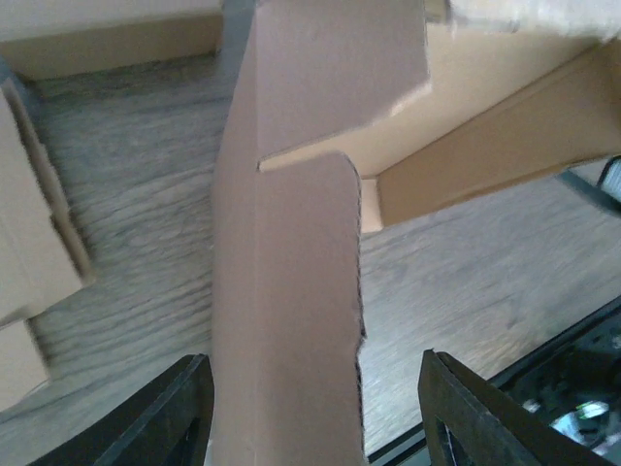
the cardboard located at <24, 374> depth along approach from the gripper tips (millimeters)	146
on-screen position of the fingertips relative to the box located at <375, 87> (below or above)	below
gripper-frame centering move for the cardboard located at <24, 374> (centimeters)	left 22 / down 15
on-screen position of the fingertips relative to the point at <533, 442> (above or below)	above
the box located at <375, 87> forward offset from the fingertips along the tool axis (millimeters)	29
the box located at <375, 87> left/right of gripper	right
